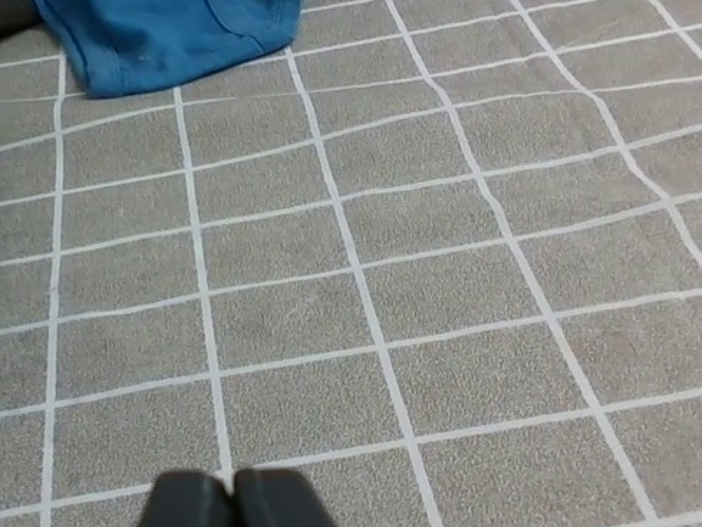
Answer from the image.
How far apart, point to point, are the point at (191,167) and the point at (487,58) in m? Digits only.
0.13

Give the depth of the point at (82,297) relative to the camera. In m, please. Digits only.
0.41

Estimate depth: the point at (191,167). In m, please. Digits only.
0.47

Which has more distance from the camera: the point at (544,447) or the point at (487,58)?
point at (487,58)

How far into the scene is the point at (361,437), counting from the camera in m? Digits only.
0.35

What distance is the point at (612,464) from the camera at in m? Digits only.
0.33

